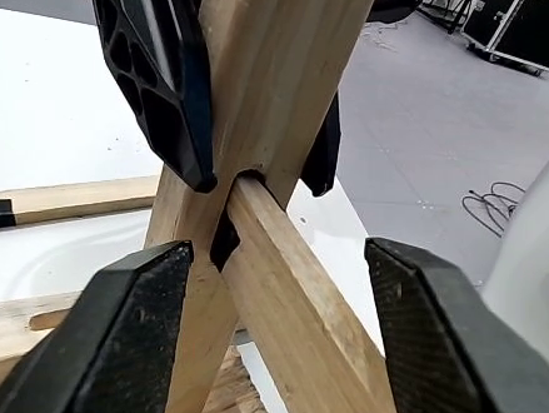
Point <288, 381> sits 4 in from the camera.
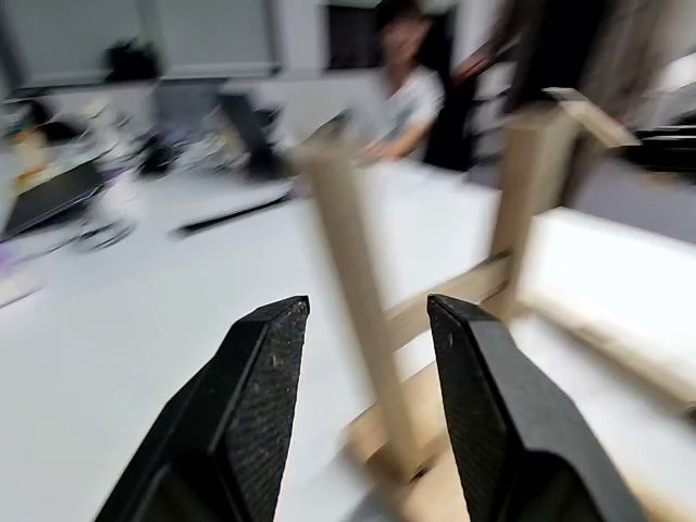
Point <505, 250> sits 9 in from the camera.
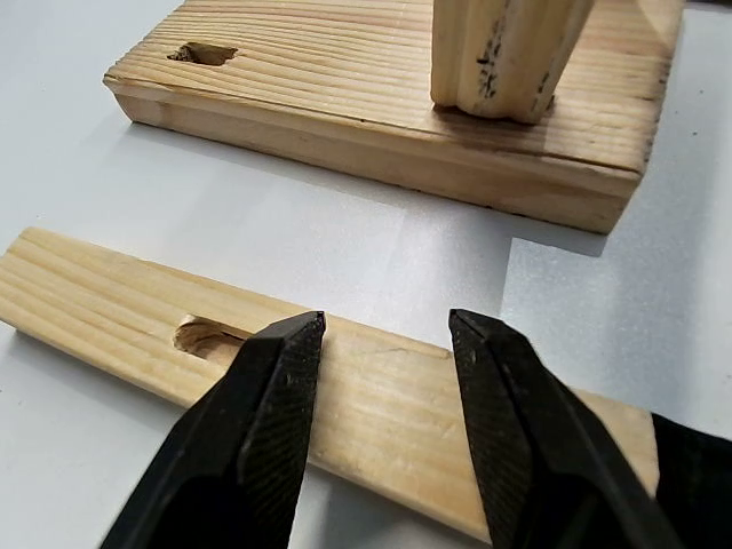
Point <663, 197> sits 5 in from the camera.
